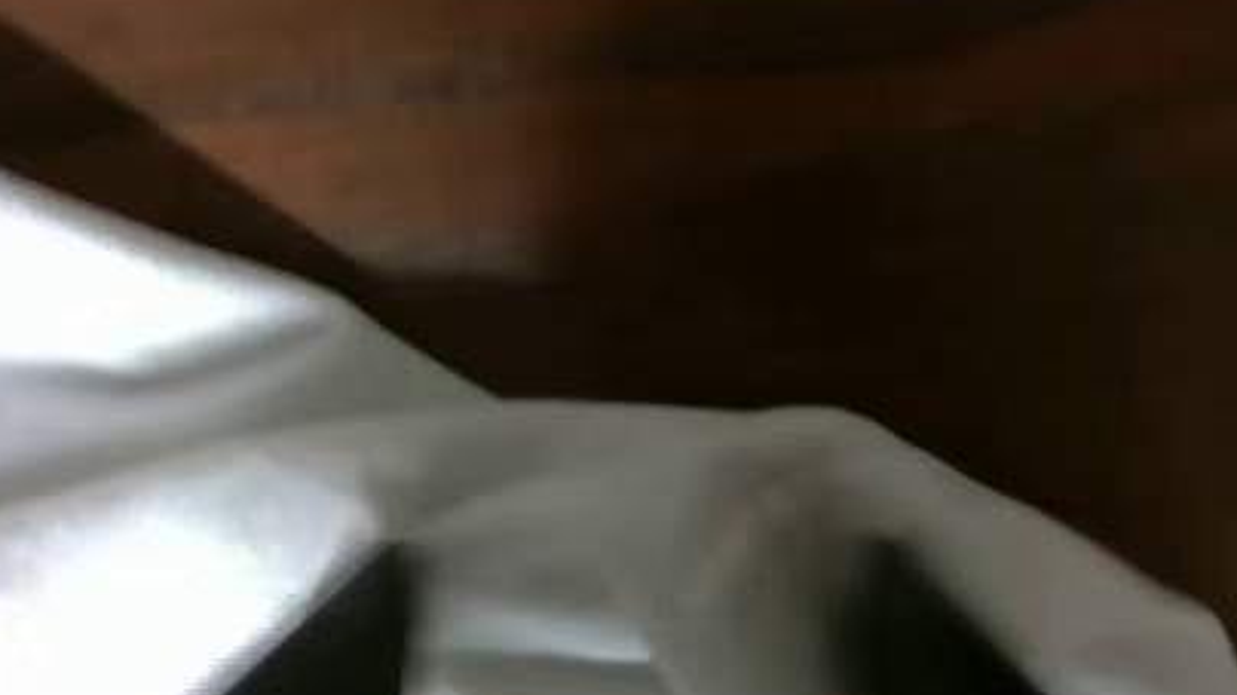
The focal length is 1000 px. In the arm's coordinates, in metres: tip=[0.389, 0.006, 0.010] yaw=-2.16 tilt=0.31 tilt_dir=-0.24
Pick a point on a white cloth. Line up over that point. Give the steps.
White cloth: at (47, 436)
Spot straight below the gripper: (641, 609)
Gap right in the image ≈ -0.068 m
Gap up in the image ≈ 0.012 m
Image right, in the arm's axes = (cos(yaw), sin(yaw)) = (cos(-2.16), sin(-2.16)) = (-0.556, -0.831)
Image up, in the arm's axes = (-sin(yaw), cos(yaw)) = (0.831, -0.556)
Move = gap right * image right + gap up * image up = -0.068 * (-0.556, -0.831) + 0.012 * (0.831, -0.556) = (0.048, 0.050) m
New position = tip + move = (0.389, 0.006) + (0.048, 0.050) = (0.437, 0.056) m
Length of the move = sqrt(0.048^2 + 0.050^2) = 0.069 m
Already lined up (within 0.02 m)? 0.069 >= 0.02, so no
